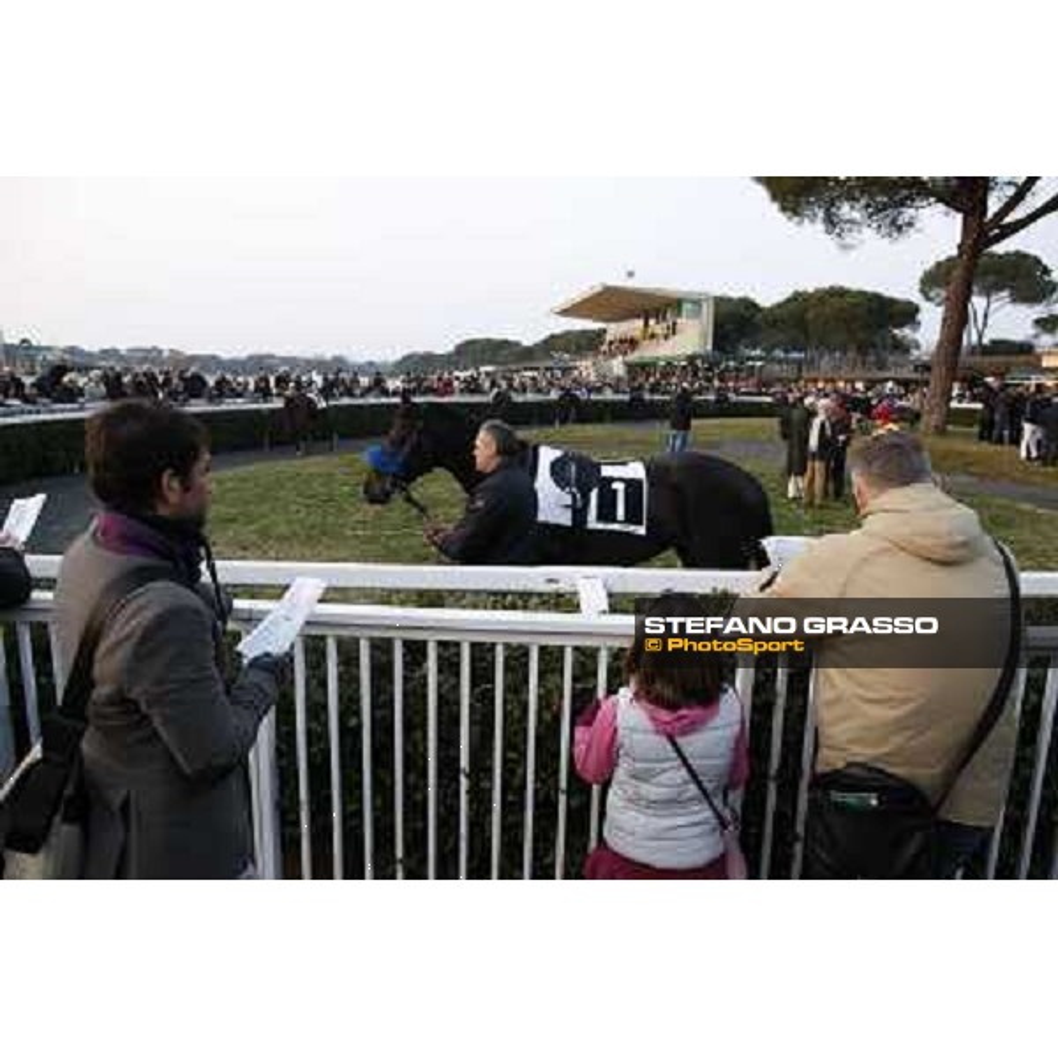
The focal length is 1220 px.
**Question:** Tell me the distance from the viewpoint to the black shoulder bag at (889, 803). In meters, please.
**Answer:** 2.7 m

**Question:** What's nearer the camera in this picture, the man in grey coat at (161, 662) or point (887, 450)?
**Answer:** The man in grey coat at (161, 662)

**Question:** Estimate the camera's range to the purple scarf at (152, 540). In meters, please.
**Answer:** 2.3 m

